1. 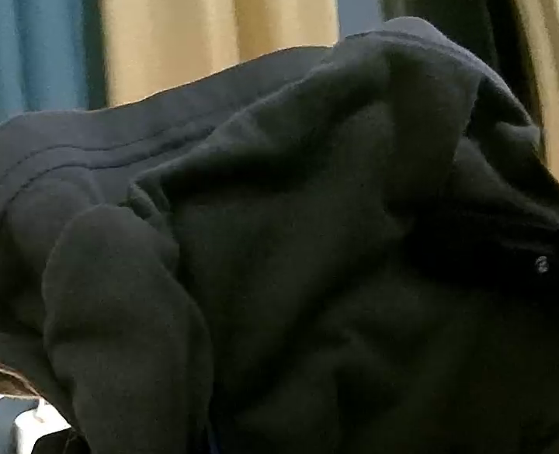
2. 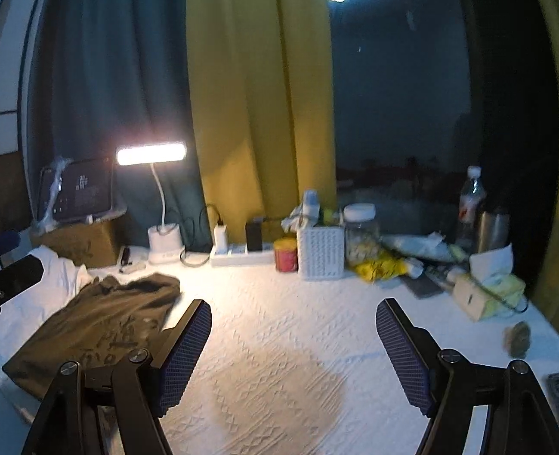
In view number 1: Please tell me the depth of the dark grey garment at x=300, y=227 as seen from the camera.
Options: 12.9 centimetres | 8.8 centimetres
12.9 centimetres
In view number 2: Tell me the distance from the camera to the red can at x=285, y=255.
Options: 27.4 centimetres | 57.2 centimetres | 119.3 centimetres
57.2 centimetres
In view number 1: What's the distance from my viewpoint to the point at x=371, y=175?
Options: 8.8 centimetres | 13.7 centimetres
13.7 centimetres
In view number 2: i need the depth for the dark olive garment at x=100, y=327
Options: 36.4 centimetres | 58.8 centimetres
36.4 centimetres
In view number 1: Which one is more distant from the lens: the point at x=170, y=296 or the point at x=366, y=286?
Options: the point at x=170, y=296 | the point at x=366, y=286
the point at x=366, y=286
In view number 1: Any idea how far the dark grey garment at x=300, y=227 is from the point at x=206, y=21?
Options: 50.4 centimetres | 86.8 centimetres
50.4 centimetres
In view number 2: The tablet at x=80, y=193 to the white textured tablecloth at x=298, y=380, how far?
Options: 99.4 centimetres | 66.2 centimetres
66.2 centimetres
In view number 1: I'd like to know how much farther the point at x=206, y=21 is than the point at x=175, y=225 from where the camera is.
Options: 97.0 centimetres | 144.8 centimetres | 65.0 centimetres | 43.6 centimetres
43.6 centimetres
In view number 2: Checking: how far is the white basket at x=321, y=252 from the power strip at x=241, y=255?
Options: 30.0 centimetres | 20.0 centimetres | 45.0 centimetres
20.0 centimetres
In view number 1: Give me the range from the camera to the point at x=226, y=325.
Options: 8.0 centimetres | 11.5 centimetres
11.5 centimetres
